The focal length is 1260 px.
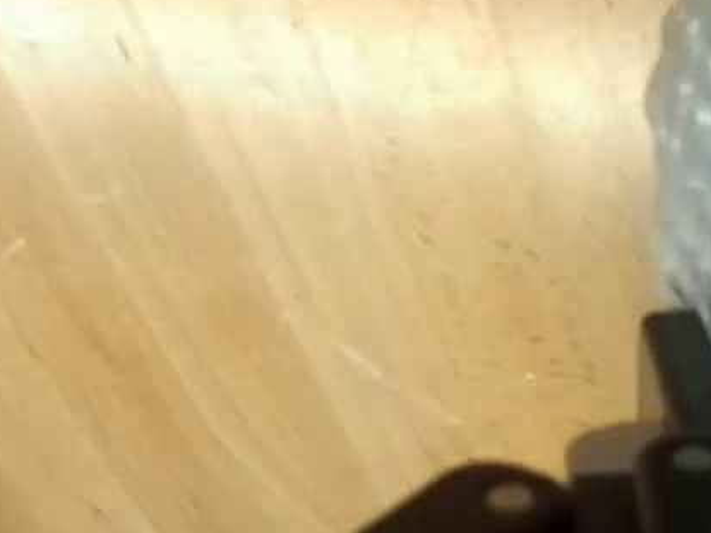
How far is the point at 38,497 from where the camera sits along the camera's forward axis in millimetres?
445

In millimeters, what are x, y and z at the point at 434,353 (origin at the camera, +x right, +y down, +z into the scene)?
(23, 25, 360)

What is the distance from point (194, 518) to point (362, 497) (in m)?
0.06

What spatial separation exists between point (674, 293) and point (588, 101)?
0.478 feet

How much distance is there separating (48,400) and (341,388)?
9.7 centimetres

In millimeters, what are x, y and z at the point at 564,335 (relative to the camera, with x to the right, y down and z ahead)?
(58, 19, 343)

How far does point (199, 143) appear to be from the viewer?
0.34m

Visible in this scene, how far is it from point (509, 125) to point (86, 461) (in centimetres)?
19.7

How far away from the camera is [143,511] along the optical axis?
0.44 metres

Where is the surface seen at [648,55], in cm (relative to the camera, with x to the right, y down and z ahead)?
(6.7, -4.9, 28.7)

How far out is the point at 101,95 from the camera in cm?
33.4

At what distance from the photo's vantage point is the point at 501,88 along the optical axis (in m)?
0.30

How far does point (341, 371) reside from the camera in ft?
1.22

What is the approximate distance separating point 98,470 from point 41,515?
0.120ft

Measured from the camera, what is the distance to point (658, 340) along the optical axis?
15.2 centimetres

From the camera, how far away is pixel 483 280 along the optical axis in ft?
1.11

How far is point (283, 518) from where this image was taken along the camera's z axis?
42.1 cm
